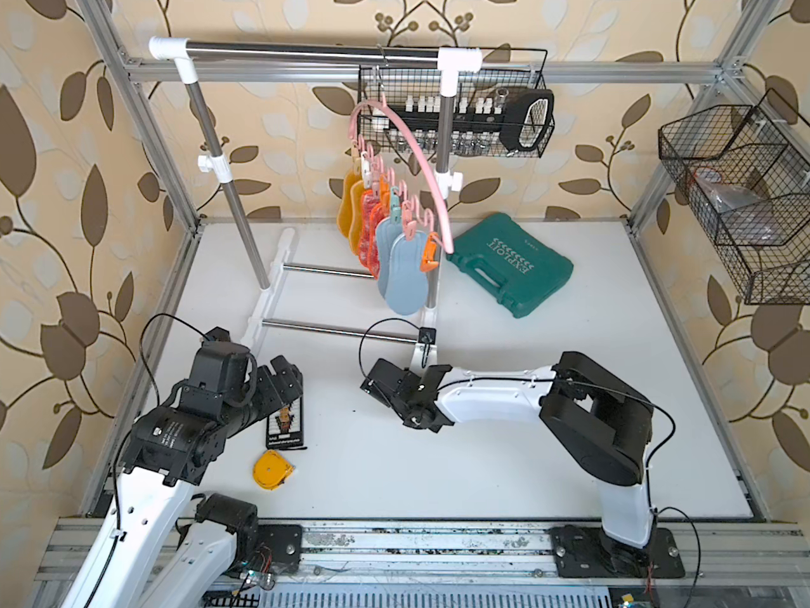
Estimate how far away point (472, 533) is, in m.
0.78
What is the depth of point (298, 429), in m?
0.87
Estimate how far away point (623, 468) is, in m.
0.48
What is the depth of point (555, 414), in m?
0.49
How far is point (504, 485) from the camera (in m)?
0.82
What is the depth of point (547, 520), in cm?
79.2
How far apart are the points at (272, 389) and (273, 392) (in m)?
0.005
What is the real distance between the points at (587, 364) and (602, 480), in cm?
13.1
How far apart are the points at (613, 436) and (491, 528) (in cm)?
38.9
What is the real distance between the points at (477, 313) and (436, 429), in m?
0.38
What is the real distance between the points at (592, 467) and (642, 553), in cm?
24.0
